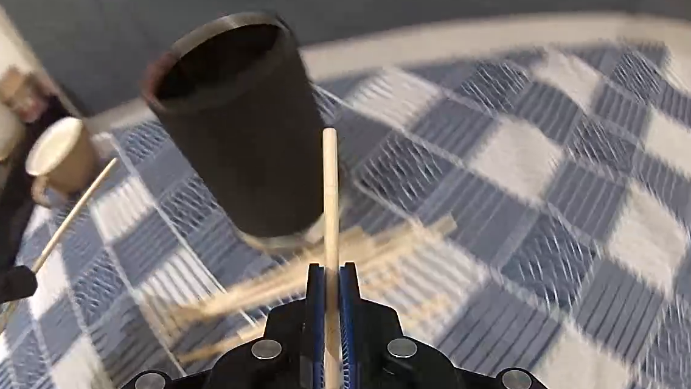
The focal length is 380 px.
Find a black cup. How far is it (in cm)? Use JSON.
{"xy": [231, 92], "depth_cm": 19.3}
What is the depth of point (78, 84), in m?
0.51
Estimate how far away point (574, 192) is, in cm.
27.4
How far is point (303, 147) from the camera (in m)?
0.25
